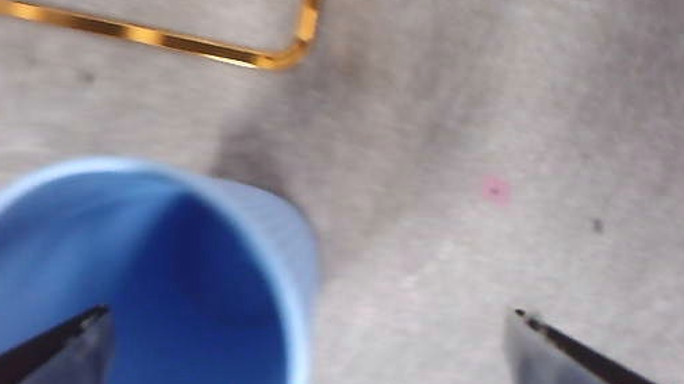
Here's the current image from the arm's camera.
(1) Identify whether the blue cup at (x=199, y=261) is left or right of the gripper in the image.
Solution: Left
(2) Guess how far the blue cup at (x=199, y=261) is from the lens.
Solution: 23.2 cm
